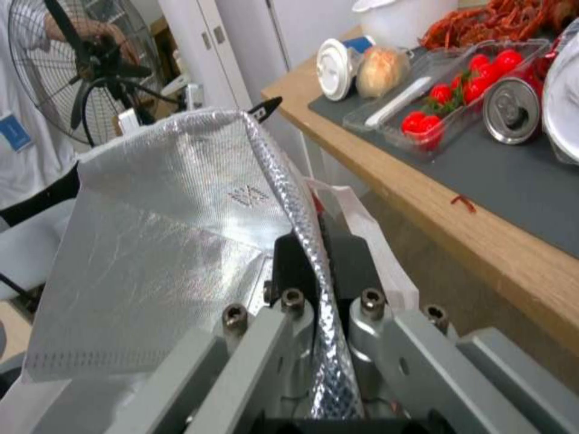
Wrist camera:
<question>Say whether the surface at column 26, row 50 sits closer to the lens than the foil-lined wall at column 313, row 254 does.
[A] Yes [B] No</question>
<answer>B</answer>
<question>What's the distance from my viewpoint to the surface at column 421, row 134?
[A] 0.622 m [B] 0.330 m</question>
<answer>B</answer>
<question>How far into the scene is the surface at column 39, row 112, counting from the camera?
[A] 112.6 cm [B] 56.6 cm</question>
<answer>A</answer>
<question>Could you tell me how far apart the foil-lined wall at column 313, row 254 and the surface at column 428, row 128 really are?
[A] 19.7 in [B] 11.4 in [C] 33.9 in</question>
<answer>B</answer>
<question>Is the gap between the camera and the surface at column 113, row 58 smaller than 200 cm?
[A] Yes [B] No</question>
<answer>A</answer>
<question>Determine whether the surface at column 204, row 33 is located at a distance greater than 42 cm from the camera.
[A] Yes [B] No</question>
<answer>A</answer>
